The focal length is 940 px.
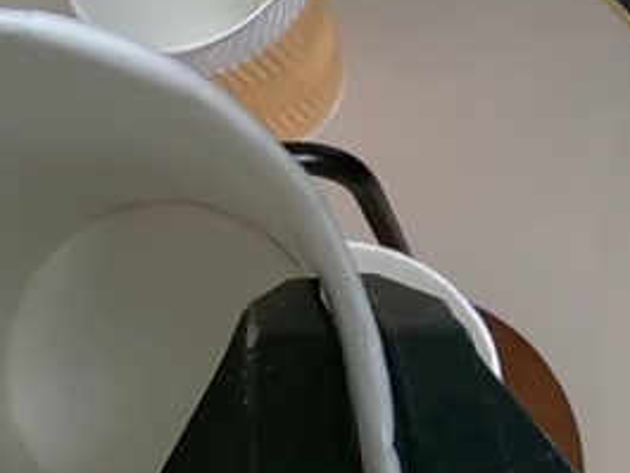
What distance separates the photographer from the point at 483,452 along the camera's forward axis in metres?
0.065

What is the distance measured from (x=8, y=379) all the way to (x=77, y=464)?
0.017m

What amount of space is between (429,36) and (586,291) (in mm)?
102

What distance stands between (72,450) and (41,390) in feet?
0.033

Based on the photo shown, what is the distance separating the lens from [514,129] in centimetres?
30.6

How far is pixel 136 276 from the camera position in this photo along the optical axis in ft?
0.445

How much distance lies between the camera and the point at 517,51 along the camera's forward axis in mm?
315

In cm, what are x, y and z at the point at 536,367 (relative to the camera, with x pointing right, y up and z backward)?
(6.2, -3.7, -27.2)

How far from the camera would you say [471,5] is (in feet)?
1.064

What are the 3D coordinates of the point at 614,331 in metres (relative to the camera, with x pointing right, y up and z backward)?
(0.085, -0.027, -0.278)

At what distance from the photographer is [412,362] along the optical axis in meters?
0.070

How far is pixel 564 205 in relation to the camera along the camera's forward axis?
29.4 centimetres

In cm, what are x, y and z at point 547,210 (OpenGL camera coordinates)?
(7.1, 0.8, -29.5)

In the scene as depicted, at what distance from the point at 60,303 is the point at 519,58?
0.216 m

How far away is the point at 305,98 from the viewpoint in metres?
0.302

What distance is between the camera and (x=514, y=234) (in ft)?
0.965
